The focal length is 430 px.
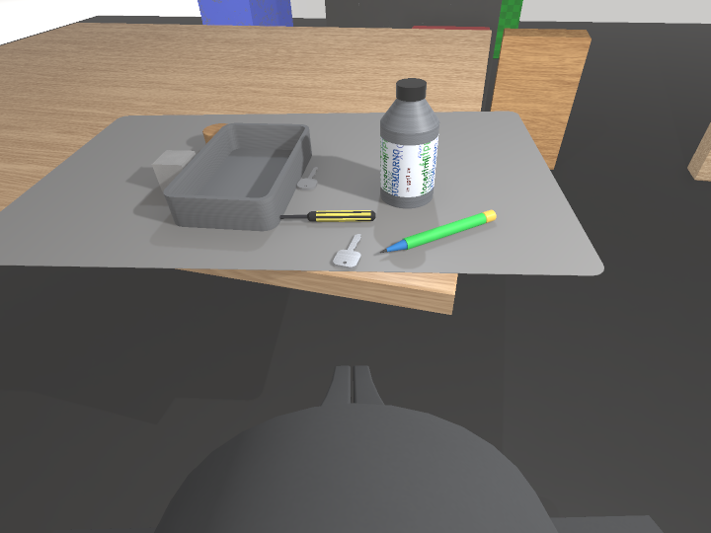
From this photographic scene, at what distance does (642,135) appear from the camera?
2.149 metres

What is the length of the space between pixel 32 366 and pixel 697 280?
6.611 ft

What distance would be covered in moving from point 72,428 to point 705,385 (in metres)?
1.579

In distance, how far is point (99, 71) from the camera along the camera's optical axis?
37.12 inches

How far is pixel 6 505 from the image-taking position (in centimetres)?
91.8

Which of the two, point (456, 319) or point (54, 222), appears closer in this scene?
point (54, 222)

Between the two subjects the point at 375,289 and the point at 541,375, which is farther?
the point at 541,375

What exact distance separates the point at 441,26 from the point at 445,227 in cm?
150.9

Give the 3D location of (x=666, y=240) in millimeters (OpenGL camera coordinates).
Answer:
(1102, 93, -1513)

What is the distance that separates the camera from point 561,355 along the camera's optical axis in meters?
1.157

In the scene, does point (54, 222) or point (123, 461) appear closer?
point (54, 222)

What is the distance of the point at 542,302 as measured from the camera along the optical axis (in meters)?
1.308

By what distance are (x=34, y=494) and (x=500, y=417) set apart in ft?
3.496

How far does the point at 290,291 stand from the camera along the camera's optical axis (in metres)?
1.389

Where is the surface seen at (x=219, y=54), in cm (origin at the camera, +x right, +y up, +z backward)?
(-32.1, 50.2, -101.0)

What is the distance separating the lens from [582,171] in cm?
190.4

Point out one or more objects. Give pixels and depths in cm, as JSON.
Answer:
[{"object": "screwdriver", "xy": [336, 216], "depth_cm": 45.8}, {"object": "tray", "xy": [241, 174], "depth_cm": 55.0}, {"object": "key", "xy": [349, 256], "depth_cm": 41.5}, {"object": "cube", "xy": [171, 165], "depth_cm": 50.3}, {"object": "marker", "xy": [442, 231], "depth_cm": 42.8}, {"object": "bottle", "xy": [408, 147], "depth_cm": 43.2}]

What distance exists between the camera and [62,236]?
0.465m
